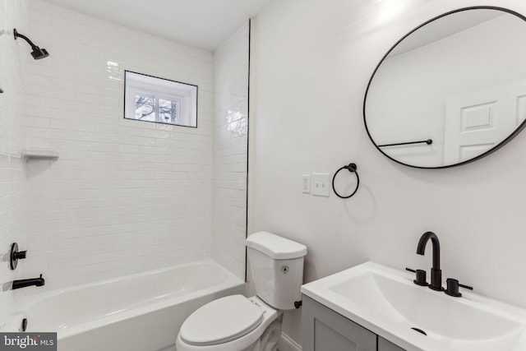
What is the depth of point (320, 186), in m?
1.469
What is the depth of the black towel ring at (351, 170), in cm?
128.3
